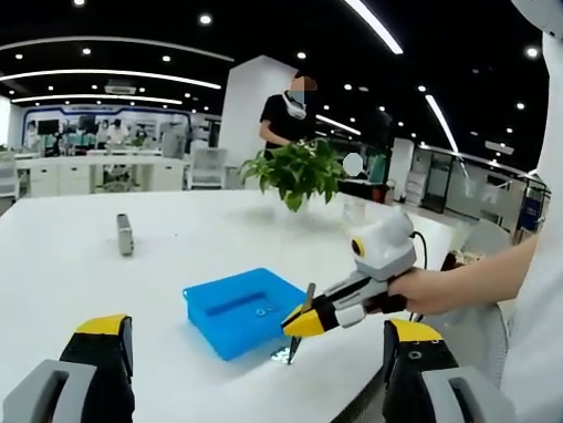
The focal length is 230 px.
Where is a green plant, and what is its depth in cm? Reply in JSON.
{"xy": [303, 168], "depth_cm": 77.7}
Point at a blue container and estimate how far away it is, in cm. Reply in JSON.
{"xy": [239, 311], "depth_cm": 36.2}
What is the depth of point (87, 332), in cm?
6.7
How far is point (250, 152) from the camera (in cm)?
314.6
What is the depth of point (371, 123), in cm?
193.0
